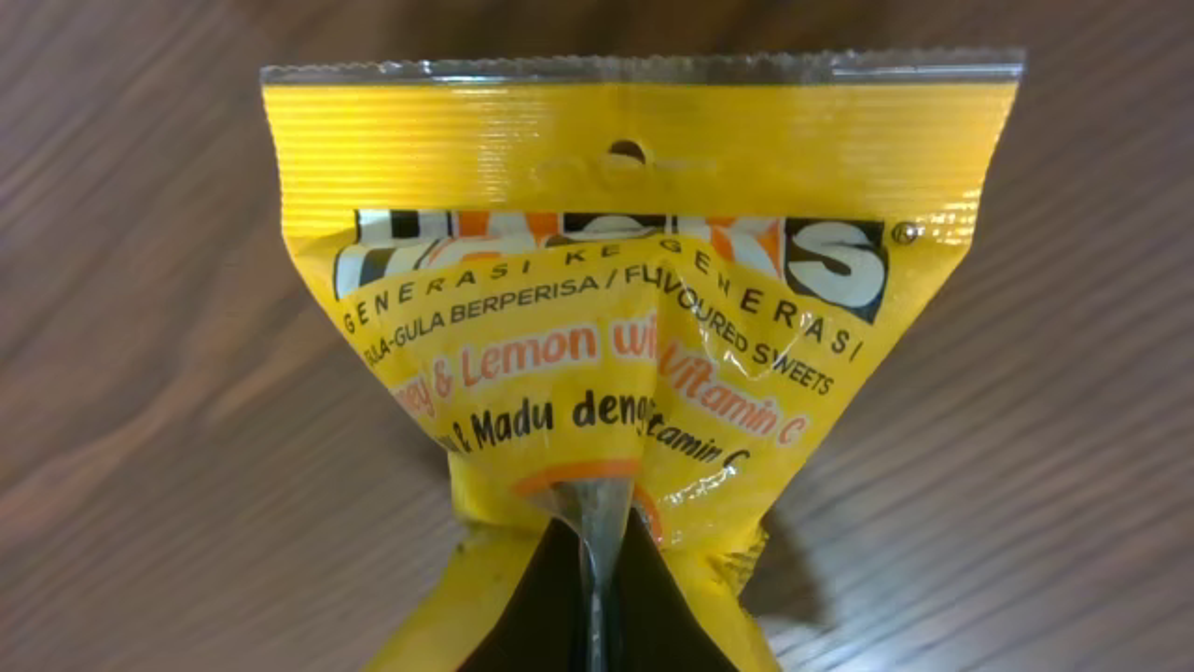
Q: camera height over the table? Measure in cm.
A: 12.9 cm
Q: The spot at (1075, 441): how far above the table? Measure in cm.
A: 0.0 cm
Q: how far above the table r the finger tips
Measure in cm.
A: 4.1 cm
